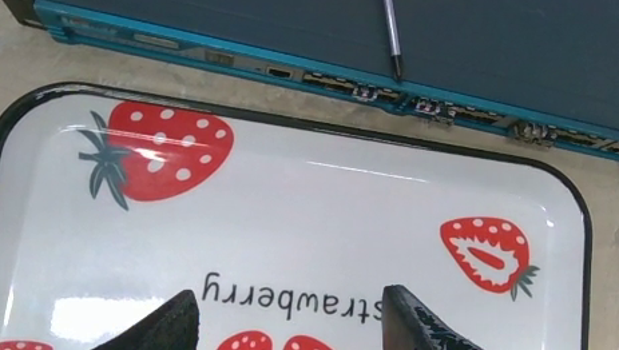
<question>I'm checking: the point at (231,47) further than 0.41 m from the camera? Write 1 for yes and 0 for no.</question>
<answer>0</answer>
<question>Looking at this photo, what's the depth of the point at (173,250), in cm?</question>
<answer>32.6 cm</answer>
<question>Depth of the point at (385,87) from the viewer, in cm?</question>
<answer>32.6 cm</answer>
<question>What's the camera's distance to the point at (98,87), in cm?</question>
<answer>32.9 cm</answer>
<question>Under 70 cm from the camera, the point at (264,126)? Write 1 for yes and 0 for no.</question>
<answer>1</answer>
